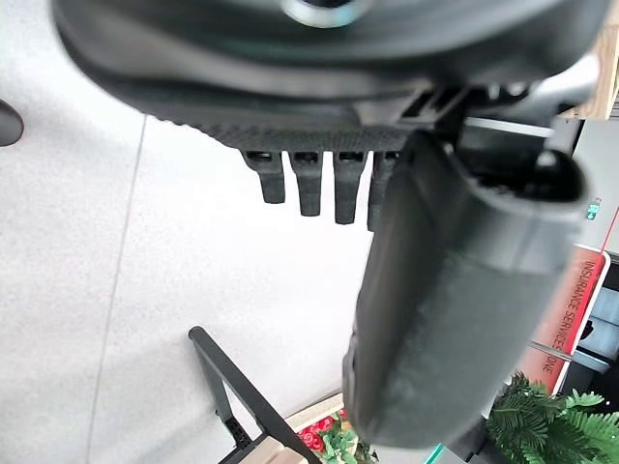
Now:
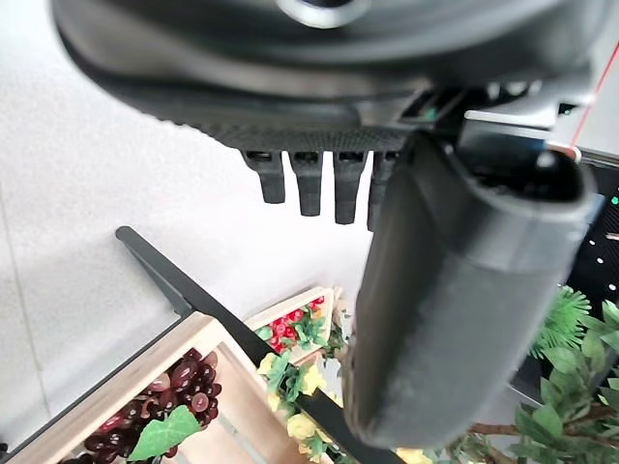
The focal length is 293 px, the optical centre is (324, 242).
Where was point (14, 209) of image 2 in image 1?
[119, 312]
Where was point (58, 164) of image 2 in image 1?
[163, 275]
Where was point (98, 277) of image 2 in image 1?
[162, 375]
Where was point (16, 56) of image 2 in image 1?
[158, 195]
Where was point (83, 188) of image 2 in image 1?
[175, 294]
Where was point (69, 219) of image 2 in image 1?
[156, 321]
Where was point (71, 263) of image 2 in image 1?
[146, 361]
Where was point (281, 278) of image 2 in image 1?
[315, 379]
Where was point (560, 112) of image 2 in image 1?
on the gripper
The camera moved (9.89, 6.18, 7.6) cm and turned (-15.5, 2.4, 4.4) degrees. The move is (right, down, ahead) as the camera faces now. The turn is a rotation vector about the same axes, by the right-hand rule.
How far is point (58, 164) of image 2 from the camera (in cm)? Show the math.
In image 1: (163, 275)
Lens distortion: small
Without the rotation = (163, 275) rotated by (15.5, -2.4, -4.4) degrees = (147, 208)
Disparity in x = 147 − 58 = 89 px
Pixels from centre = 147 − 324 = -177 px
Depth = (focal length × move right − pixels from centre × move ahead) / disparity = (293 × 9.89 − (-177) × 7.6) / 89 = (2897.77 − (-1345.2)) / 89 = 4242.97 / 89 = 47.7 cm
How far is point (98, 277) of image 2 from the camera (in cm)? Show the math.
In image 1: (162, 375)
Lens distortion: small
Without the rotation = (162, 375) rotated by (15.5, -2.4, -4.4) degrees = (167, 301)
Disparity in x = 167 − 98 = 69 px
Pixels from centre = 167 − 324 = -157 px
Depth = (focal length × move right − pixels from centre × move ahead) / disparity = (293 × 9.89 − (-157) × 7.6) / 69 = (2897.77 − (-1193.2)) / 69 = 4090.97 / 69 = 59.3 cm
